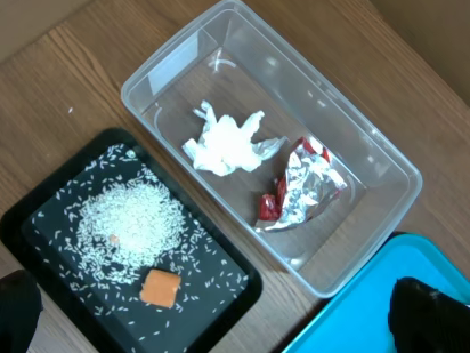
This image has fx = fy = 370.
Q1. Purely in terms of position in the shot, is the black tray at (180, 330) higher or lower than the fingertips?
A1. lower

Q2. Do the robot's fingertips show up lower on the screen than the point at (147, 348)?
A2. no

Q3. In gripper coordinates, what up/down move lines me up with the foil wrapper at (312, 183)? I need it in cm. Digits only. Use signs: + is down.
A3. +15.0

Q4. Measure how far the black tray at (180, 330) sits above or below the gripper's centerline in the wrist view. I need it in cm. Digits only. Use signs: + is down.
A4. +30.8

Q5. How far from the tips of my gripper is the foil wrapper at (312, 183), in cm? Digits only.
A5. 36.9

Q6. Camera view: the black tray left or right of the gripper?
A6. left

